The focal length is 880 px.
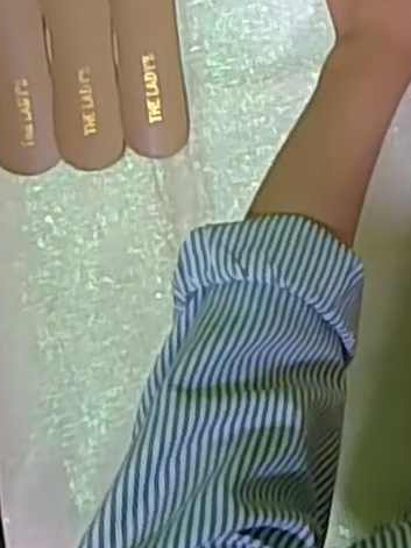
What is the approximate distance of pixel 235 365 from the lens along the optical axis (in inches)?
14.65

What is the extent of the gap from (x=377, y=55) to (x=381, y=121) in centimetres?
4.0

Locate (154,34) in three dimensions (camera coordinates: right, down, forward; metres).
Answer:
(-0.034, -0.159, 0.579)

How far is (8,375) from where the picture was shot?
0.64 m

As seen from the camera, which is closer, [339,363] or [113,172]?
[339,363]

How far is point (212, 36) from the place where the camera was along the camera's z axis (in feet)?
1.88

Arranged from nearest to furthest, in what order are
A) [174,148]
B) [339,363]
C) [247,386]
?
[247,386], [339,363], [174,148]

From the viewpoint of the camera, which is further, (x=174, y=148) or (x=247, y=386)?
(x=174, y=148)

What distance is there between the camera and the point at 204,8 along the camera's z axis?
57.1 cm

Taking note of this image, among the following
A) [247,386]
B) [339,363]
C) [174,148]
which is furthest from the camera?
[174,148]

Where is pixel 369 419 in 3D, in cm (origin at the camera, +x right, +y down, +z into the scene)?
(10.8, 9.5, 57.9)

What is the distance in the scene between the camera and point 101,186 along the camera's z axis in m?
0.60

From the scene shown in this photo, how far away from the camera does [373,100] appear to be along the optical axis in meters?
0.47

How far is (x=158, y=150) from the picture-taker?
587 millimetres

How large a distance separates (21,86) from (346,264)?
0.29m

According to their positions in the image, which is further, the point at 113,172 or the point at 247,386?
the point at 113,172

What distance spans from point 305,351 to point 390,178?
20.4cm

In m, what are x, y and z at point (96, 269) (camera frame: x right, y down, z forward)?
(-0.073, -0.004, 0.617)

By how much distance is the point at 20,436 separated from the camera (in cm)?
64.7

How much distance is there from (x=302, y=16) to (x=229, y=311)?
0.832 ft

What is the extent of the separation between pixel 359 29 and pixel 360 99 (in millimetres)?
47

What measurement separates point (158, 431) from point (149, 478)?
0.02 metres

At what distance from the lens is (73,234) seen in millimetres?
614
